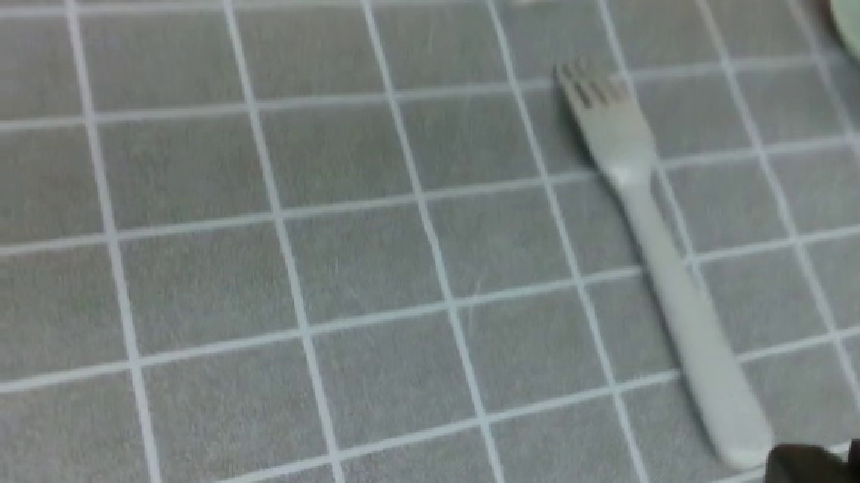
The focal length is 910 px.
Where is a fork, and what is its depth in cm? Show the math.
Position in the image: (616, 132)
Endpoints: (586, 63), (757, 465)
Size in the image = √((757 - 586)² + (465 - 63)²) = 437 px
Physical size ≈ 16.4 cm
Depth = focal length × physical size / size in the image = 910 × 16.4 / 437 = 34.2 cm
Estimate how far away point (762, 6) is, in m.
0.40
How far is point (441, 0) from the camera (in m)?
0.35
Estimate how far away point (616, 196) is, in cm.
34.1
